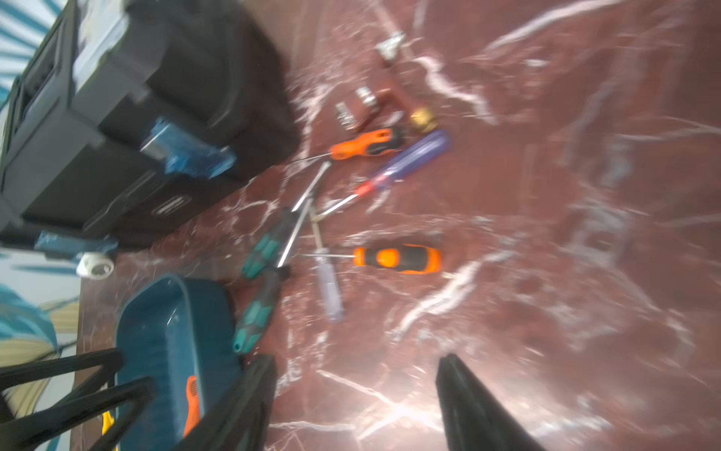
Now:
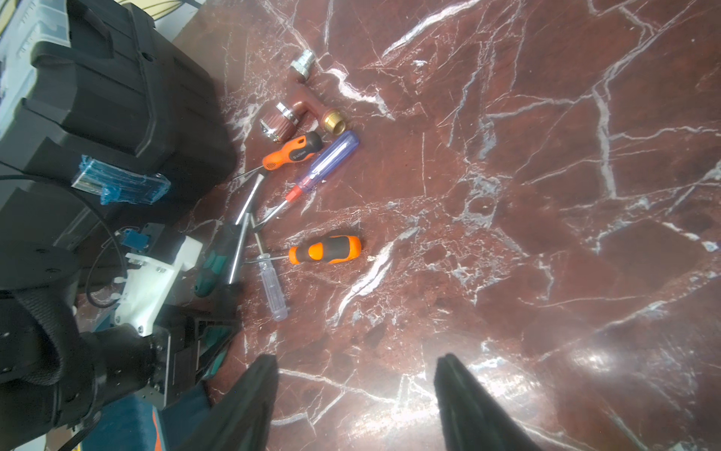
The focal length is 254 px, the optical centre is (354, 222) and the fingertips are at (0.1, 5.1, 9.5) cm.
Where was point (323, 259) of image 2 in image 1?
[395, 267]
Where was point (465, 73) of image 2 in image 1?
[595, 81]
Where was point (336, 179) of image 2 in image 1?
[415, 180]
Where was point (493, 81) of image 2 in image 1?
[633, 96]
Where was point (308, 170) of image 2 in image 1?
[384, 167]
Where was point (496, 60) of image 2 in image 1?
[640, 71]
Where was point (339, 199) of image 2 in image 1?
[416, 203]
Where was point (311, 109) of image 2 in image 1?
[396, 99]
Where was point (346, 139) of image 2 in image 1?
[435, 139]
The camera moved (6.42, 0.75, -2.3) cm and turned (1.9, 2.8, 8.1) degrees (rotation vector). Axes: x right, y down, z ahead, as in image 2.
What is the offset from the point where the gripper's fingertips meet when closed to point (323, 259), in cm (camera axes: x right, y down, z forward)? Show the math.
Same point in image 1: (395, 267)
Lens distortion: small
With the camera's turn undone = (395, 267) rotated by (-1.9, -2.8, -8.1) degrees = (389, 270)
Disparity in x = 389 - 323 = 66 px
Pixels from centre = 389 - 354 = 35 px
Depth = (focal length × move right - pixels from centre × move ahead) / disparity = (254 × 6.42 - 35 × (-2.3)) / 66 = (1630.68 - (-80.5)) / 66 = 1711.18 / 66 = 25.9 cm
Right of the camera ≈ -3.2 cm
Down from the camera ≈ 3.5 cm
Offset = (right, down, depth) - fingertips = (-3.2, 3.5, 25.9) - (0.1, 5.1, 9.5) = (-3.3, -1.6, 16.4) cm
Would the fingertips close on that exact spot? no
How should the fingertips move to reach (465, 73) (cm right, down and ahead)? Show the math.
Same point in image 1: (595, 81)
Lens distortion: small
With the camera's turn undone = (595, 81) rotated by (-1.9, -2.8, -8.1) degrees = (548, 68)
Disparity in x = 548 - 465 = 83 px
Pixels from centre = 548 - 354 = 194 px
Depth = (focal length × move right - pixels from centre × move ahead) / disparity = (254 × 6.42 - 194 × (-2.3)) / 83 = (1630.68 - (-446.2)) / 83 = 2076.88 / 83 = 25.0 cm
Right of the camera ≈ 11.1 cm
Down from the camera ≈ -13.7 cm
Offset = (right, down, depth) - fingertips = (11.1, -13.7, 25.0) - (0.1, 5.1, 9.5) = (11.0, -18.8, 15.5) cm
Would the fingertips close on that exact spot? no
